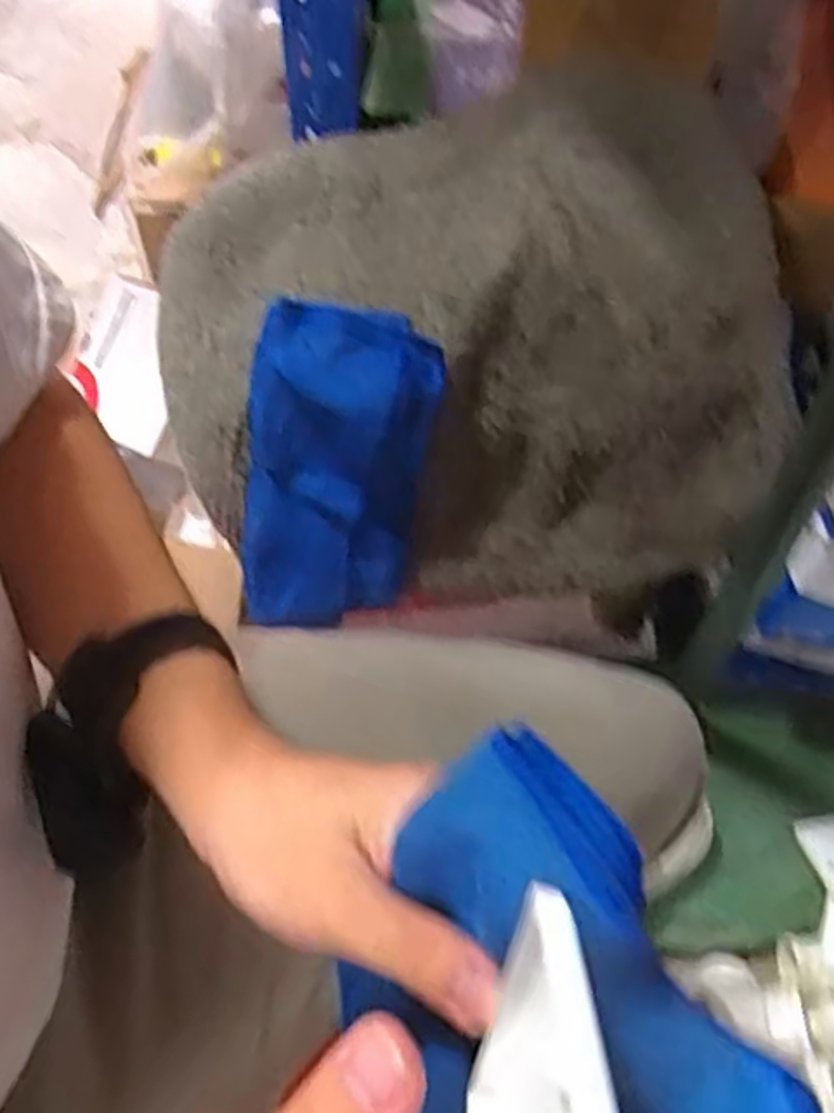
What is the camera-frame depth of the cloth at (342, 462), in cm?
85.6
